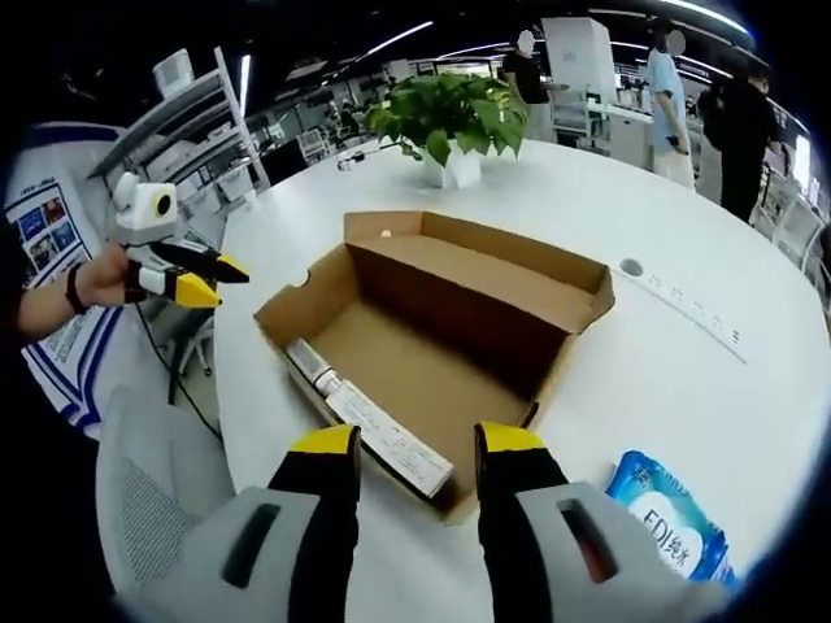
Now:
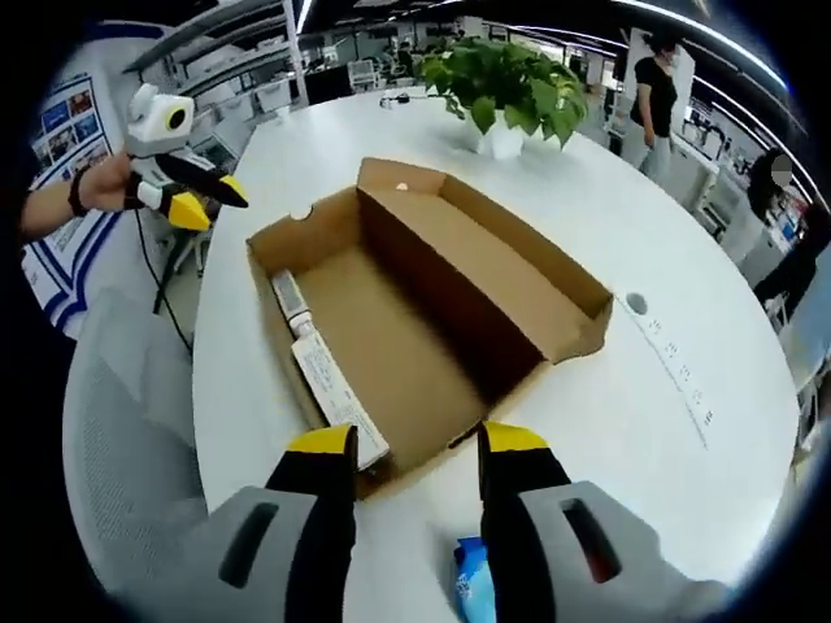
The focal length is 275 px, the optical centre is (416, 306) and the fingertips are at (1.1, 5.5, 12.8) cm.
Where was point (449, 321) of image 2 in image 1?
[469, 341]
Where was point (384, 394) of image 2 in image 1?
[432, 420]
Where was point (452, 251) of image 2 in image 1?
[451, 273]
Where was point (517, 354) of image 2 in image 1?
[540, 346]
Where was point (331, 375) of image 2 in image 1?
[374, 416]
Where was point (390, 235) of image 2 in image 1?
[389, 280]
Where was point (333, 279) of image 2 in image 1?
[344, 336]
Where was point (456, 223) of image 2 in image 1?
[446, 252]
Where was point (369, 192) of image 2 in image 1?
[358, 244]
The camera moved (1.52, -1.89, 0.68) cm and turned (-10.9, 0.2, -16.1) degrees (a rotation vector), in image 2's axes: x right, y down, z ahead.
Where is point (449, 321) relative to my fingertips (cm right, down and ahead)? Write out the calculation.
Same point in image 1: (469, 341)
Lens distortion: too large to triangulate
Estimated depth ~ 26.8 cm
Right of the camera = (x - centre x) * depth / focal length = (449 - 416) * 26.8 / 275 = 3.2 cm
Down from the camera = (y - centre y) * depth / focal length = (321 - 306) * 26.8 / 275 = 1.5 cm
From the fingertips = (right, down, depth) - fingertips = (3.2, 1.5, 26.8) - (1.1, 5.5, 12.8) = (2.1, -4.0, 14.0) cm
Between the fingers? no
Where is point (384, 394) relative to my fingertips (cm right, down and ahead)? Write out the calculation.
Same point in image 1: (432, 420)
Lens distortion: too large to triangulate
Estimated depth ~ 24.4 cm
Right of the camera ~ -3.0 cm
Down from the camera ~ 8.1 cm
From the fingertips = (right, down, depth) - fingertips = (-3.0, 8.1, 24.4) - (1.1, 5.5, 12.8) = (-4.1, 2.6, 11.6) cm
Between the fingers? no
